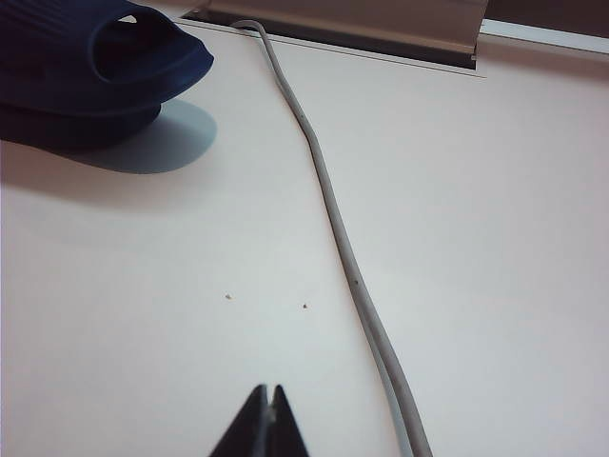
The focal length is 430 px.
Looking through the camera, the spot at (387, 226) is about 11.1 inches away.
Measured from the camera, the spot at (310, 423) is 7.3 inches away.
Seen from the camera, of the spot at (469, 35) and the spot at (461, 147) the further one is the spot at (469, 35).
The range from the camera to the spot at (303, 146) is 13.8 inches.
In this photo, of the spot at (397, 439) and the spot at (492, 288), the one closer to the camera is the spot at (397, 439).
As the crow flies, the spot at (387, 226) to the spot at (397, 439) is 5.3 inches.
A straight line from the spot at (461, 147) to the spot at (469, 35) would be 10.5 inches long.
